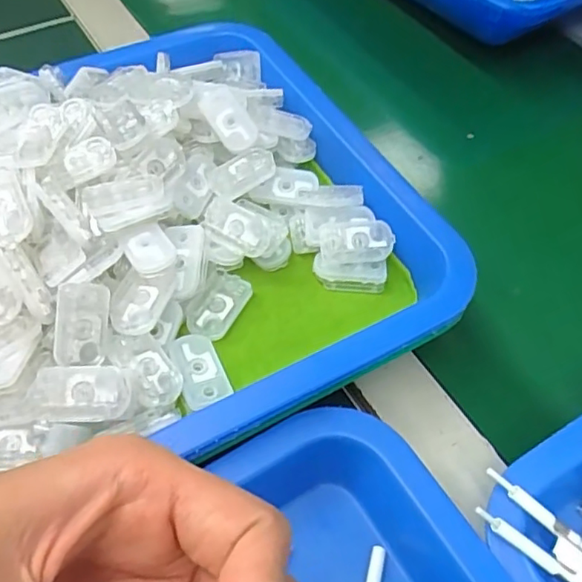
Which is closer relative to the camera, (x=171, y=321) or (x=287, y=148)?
(x=171, y=321)

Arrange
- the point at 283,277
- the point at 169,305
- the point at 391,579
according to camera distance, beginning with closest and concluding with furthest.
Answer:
the point at 391,579
the point at 169,305
the point at 283,277

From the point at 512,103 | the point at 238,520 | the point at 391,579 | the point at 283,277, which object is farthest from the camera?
the point at 512,103

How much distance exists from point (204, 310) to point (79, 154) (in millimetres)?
100

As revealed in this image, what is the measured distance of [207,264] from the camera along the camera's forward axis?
0.292 metres

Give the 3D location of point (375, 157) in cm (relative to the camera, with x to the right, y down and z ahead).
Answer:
(4.9, -7.7, 33.8)

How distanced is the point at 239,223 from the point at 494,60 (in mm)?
384

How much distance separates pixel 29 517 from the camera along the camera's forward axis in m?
0.127

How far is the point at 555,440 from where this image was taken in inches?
9.33

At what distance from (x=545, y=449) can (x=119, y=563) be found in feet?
0.567

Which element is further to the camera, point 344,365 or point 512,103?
point 512,103

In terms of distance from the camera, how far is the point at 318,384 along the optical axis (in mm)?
241

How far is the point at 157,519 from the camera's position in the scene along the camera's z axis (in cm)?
13.4

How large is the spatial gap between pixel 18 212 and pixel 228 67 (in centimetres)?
18.2

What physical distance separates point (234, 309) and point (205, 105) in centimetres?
12.0

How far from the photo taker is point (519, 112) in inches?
23.99

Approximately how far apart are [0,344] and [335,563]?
0.540 ft

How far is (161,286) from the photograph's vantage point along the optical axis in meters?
0.269

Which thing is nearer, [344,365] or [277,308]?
[344,365]

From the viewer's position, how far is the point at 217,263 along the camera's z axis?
294mm

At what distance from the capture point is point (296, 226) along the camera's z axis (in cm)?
31.1

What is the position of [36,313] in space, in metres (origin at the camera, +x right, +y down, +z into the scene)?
(-0.109, 0.010, 0.250)

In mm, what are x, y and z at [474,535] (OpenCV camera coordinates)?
(70, 94, 224)
